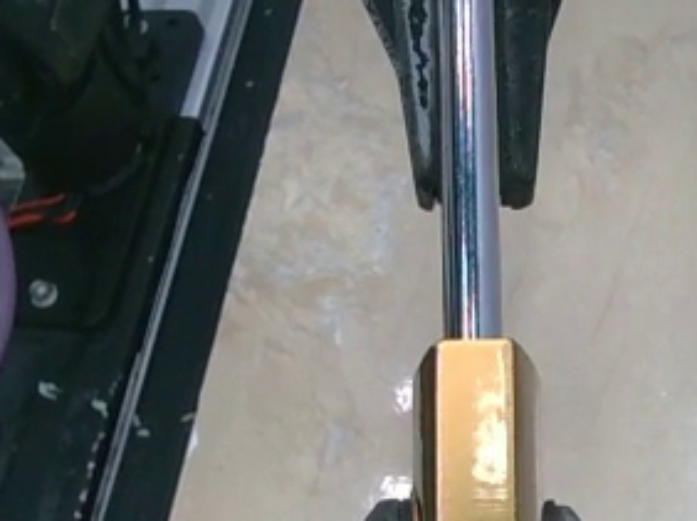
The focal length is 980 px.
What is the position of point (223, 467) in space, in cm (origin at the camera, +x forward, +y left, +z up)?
(44.2, 5.6, -9.4)

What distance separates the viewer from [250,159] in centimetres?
53.8

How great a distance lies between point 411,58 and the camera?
0.509ft

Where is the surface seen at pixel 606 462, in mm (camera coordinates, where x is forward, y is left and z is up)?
(397, -109, -85)

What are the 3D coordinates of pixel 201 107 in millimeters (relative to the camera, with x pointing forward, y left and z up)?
(560, 77, 80)

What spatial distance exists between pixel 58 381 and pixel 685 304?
0.297 meters

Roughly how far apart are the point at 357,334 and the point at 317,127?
0.128m

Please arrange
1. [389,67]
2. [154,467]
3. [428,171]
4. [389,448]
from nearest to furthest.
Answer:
[428,171] < [389,448] < [154,467] < [389,67]

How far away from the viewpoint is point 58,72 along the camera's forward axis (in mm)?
443

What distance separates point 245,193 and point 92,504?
176mm

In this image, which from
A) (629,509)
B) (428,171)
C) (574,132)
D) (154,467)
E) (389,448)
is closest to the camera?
(428,171)

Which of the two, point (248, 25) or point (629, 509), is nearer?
point (629, 509)

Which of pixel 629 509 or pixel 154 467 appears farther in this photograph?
pixel 154 467

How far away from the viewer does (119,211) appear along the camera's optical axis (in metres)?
0.518

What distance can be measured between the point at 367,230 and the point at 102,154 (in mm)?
135

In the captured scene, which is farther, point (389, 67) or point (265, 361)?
point (389, 67)

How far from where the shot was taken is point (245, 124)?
0.551 meters

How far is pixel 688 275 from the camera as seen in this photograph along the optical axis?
17.10 inches

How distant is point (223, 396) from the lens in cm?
46.1

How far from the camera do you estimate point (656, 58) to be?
504 millimetres

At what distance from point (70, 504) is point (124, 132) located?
18.6 cm

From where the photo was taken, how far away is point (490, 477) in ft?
0.345
